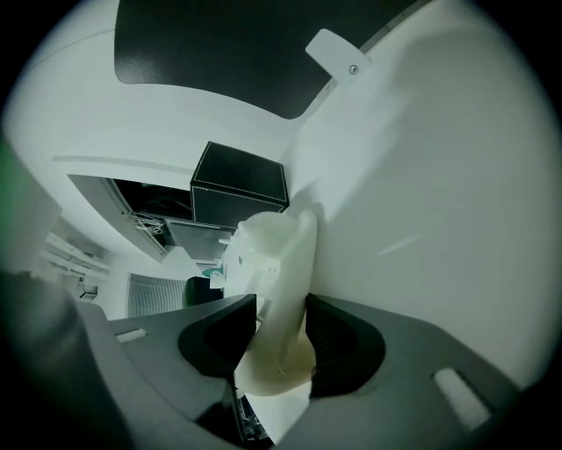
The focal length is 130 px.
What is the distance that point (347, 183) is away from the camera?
0.096m

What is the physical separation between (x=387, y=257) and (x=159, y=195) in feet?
4.615

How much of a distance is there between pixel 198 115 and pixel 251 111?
145 mm

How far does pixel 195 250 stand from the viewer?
2.206ft

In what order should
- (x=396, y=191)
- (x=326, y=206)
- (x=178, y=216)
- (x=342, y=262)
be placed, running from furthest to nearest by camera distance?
(x=178, y=216) > (x=326, y=206) > (x=342, y=262) > (x=396, y=191)

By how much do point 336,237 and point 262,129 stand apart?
1.251ft

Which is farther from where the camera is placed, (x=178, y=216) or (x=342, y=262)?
(x=178, y=216)

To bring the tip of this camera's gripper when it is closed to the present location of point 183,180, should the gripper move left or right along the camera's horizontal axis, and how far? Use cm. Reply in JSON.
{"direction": "left", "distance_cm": 37.9}

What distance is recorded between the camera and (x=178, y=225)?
0.382 metres

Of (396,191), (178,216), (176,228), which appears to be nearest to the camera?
(396,191)

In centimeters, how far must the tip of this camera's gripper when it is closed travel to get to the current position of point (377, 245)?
8.5

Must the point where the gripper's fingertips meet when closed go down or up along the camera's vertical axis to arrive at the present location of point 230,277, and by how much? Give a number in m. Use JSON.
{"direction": "down", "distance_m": 0.158}

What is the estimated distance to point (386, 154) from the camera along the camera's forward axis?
2.65 inches

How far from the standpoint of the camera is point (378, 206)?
0.238ft

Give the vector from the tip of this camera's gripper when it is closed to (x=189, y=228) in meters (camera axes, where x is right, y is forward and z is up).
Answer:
(-0.316, 0.306, 0.038)

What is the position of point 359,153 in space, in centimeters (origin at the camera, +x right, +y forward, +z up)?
(6.1, 8.6, 5.5)

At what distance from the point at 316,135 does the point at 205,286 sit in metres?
0.876

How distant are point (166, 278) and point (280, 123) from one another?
2554 millimetres

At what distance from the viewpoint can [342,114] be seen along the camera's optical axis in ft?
0.331

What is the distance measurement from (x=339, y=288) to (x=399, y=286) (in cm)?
4.3

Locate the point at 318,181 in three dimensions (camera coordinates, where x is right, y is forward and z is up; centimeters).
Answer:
(3.8, 12.7, 4.3)

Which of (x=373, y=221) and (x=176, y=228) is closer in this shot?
(x=373, y=221)

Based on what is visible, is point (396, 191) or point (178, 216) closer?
point (396, 191)

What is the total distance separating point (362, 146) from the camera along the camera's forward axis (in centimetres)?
8.4

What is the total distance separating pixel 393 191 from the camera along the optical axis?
0.064 meters

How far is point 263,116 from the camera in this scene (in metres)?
0.299

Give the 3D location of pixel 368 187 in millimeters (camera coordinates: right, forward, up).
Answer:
(60, 80, 26)
